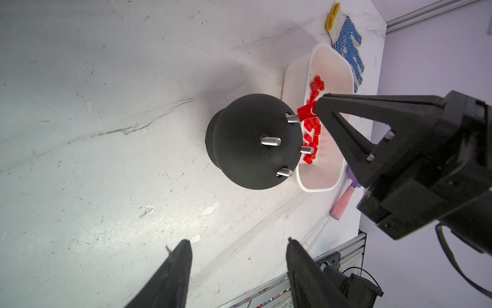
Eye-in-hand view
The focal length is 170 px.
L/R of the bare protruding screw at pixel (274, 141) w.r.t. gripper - right
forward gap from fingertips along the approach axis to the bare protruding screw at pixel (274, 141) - 94 millimetres
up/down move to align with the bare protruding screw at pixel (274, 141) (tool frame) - 19 millimetres up
